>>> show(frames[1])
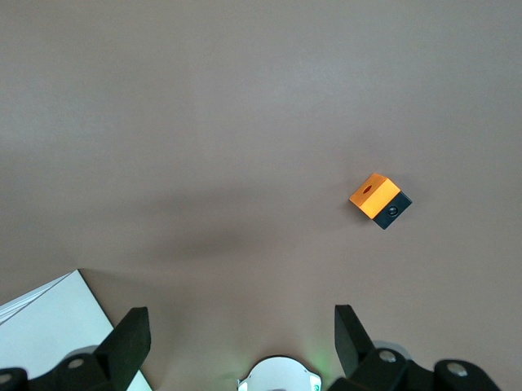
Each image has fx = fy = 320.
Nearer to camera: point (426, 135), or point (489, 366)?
point (426, 135)
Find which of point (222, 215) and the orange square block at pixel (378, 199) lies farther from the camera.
point (222, 215)
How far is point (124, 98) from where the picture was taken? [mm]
593
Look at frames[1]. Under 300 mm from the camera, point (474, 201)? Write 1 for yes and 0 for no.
0
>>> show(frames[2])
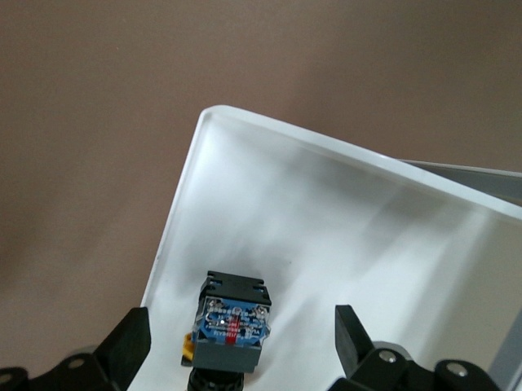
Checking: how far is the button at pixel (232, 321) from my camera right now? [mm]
150
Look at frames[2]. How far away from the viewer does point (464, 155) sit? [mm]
409
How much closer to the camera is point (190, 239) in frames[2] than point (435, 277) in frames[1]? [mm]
489
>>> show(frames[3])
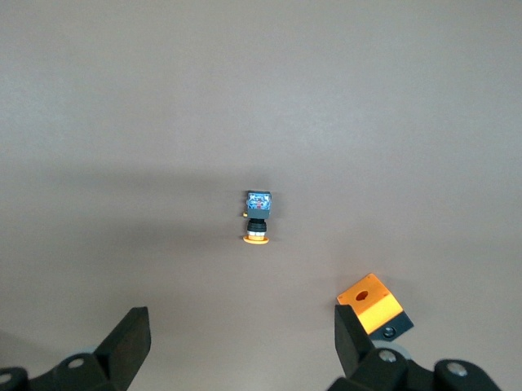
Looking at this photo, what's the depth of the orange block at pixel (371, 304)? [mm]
443
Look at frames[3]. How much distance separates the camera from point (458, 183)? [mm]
485
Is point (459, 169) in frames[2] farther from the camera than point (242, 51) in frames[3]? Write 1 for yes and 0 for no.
0
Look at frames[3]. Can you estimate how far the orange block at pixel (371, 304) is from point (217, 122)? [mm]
342
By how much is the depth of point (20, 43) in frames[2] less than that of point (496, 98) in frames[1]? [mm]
257
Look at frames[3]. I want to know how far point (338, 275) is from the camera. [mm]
506
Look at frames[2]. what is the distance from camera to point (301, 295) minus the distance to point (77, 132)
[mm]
-158
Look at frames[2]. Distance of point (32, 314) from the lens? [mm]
381
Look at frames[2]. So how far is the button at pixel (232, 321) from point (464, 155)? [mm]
397
